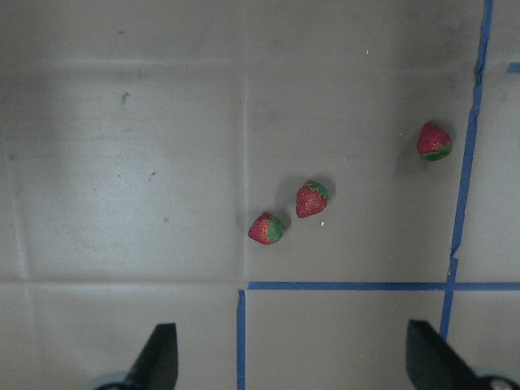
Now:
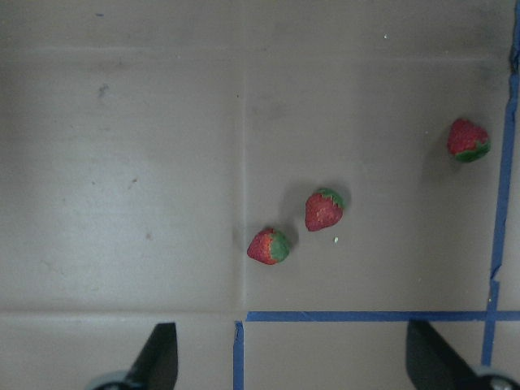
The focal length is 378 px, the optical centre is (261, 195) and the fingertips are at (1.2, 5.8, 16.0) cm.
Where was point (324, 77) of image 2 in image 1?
[314, 87]
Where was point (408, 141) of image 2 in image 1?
[384, 142]
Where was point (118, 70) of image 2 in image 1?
[137, 79]
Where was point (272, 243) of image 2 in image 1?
[269, 227]
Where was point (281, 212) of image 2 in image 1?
[276, 200]
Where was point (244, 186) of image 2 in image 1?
[246, 179]
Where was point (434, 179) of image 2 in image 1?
[405, 173]
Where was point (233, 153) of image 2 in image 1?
[236, 151]
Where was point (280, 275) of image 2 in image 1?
[275, 253]
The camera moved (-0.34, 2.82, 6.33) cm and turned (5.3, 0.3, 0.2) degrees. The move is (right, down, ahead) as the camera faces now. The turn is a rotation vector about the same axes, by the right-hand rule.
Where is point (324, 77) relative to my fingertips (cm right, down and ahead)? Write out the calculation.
Same point in image 1: (314, 87)
Lens distortion: small
Corrected for the turn = (314, 87) rotated by (-5.3, -0.3, -0.2) degrees = (311, 124)
Shift in y = 124 - 77 = 47 px
Pixels from centre = 124 - 195 = -71 px
Depth = (focal length * move down - pixels from centre * move ahead) / shift = (378 * 2.82 - (-71) * 6.33) / 47 = (1065.96 - (-449.43)) / 47 = 1515.39 / 47 = 32.2 cm
Right of the camera = (x - centre x) * depth / focal length = (324 - 261) * 32.2 / 378 = 5.4 cm
Down from the camera = (y - centre y) * depth / focal length = (77 - 195) * 32.2 / 378 = -10.1 cm
Offset = (right, down, depth) - fingertips = (5.4, -10.1, 32.2) - (1.2, 5.8, 16.0) = (4.2, -15.9, 16.2) cm
Between the fingers? no
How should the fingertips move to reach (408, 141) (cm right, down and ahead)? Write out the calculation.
Same point in image 1: (384, 142)
Lens distortion: small
Corrected for the turn = (384, 142) rotated by (-5.3, -0.3, -0.2) degrees = (381, 177)
Shift in y = 177 - 141 = 36 px
Pixels from centre = 177 - 195 = -18 px
Depth = (focal length * move down - pixels from centre * move ahead) / shift = (378 * 2.82 - (-18) * 6.33) / 36 = (1065.96 - (-113.94)) / 36 = 1179.9 / 36 = 32.8 cm
Right of the camera = (x - centre x) * depth / focal length = (408 - 261) * 32.8 / 378 = 12.8 cm
Down from the camera = (y - centre y) * depth / focal length = (141 - 195) * 32.8 / 378 = -4.7 cm
Offset = (right, down, depth) - fingertips = (12.8, -4.7, 32.8) - (1.2, 5.8, 16.0) = (11.6, -10.5, 16.8) cm
Between the fingers? no
